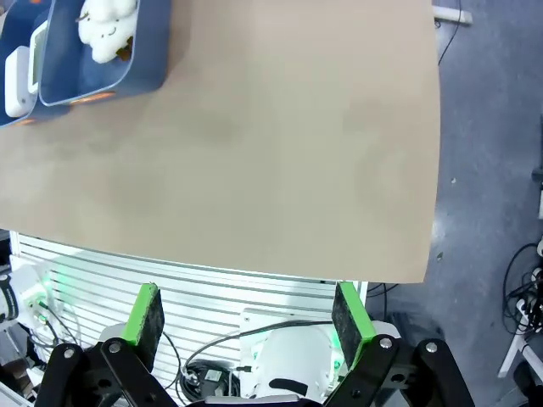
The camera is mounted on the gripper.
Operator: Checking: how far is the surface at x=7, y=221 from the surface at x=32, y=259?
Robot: approx. 195 millimeters
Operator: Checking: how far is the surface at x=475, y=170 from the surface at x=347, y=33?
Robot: approx. 1040 millimeters
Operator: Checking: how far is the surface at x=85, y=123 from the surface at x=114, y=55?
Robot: approx. 158 millimeters
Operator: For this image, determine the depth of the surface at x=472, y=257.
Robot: approx. 1115 millimeters
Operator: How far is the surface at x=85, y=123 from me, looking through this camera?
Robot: approx. 477 millimeters
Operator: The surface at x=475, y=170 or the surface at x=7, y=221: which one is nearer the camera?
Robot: the surface at x=7, y=221
